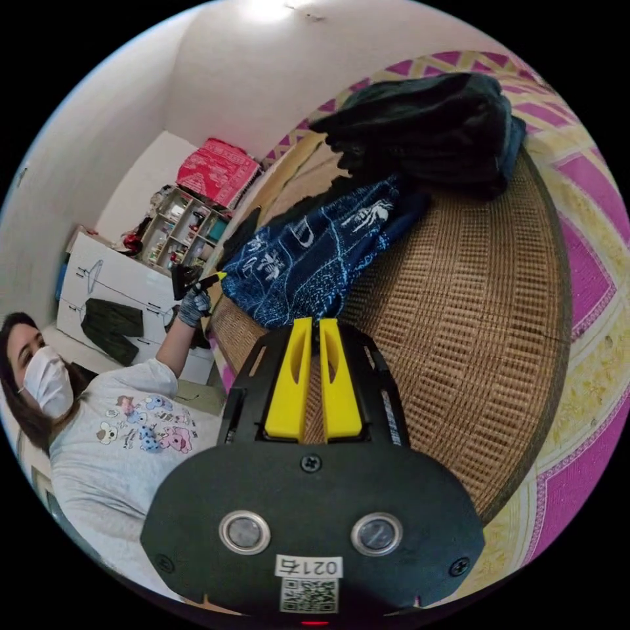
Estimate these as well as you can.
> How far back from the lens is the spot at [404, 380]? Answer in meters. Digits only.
0.192
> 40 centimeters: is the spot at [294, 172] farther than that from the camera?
Yes
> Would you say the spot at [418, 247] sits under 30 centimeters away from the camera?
Yes
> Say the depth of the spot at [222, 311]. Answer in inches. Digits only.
27.4
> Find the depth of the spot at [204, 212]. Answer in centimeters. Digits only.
232.5
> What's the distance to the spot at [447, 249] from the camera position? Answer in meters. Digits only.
0.194
